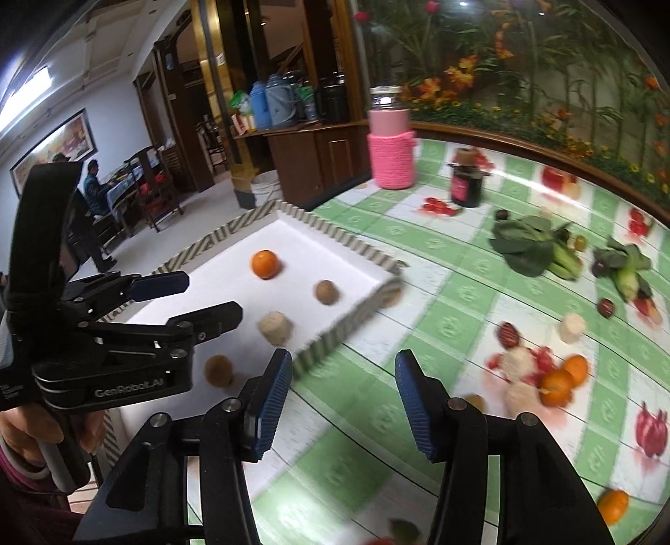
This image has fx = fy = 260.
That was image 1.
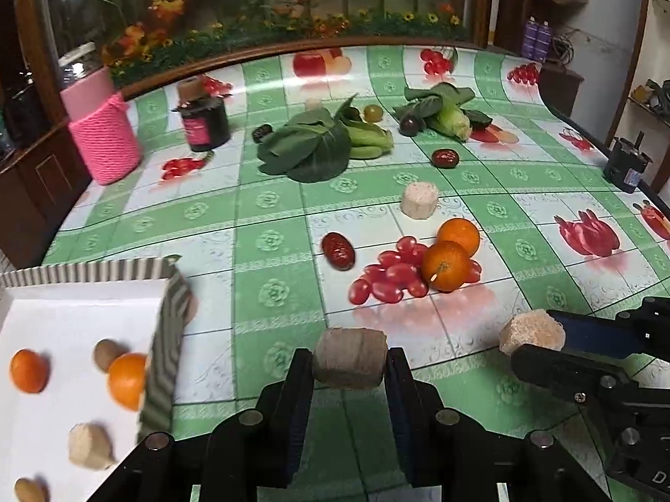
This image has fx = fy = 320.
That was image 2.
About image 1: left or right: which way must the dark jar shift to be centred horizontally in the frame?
Left
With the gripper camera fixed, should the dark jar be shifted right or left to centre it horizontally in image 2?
Right
